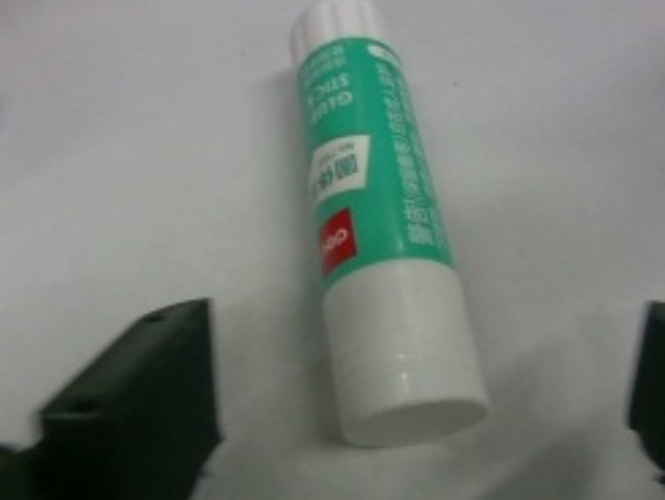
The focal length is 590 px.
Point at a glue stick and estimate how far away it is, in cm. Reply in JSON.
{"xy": [412, 398], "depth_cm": 9.0}
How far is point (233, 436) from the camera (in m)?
0.109
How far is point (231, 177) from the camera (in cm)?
13.6
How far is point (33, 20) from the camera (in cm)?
15.4
